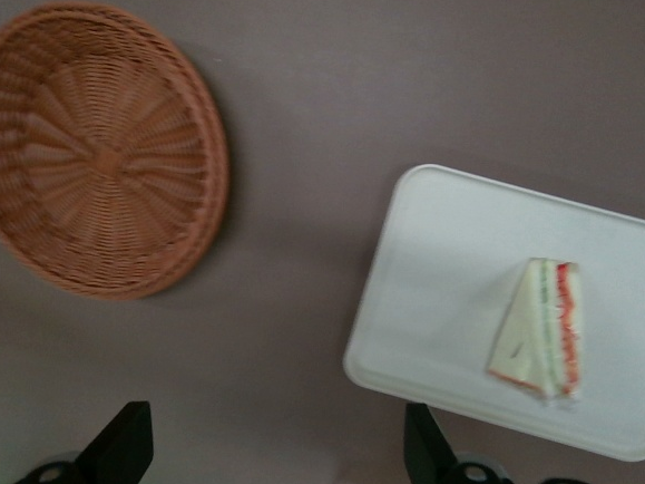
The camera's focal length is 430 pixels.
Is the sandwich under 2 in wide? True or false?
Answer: False
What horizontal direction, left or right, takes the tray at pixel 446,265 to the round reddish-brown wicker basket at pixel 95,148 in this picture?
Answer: Left
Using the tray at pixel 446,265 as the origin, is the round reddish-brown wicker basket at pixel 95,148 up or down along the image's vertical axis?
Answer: Up
